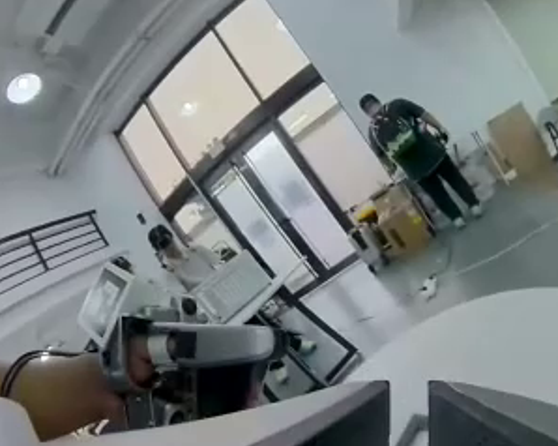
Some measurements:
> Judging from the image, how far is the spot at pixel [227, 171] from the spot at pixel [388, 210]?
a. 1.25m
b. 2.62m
b. 2.62m
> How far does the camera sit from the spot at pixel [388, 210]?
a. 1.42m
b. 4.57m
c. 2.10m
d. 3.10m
d. 3.10m
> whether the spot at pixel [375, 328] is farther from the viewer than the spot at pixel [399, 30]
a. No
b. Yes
a. No
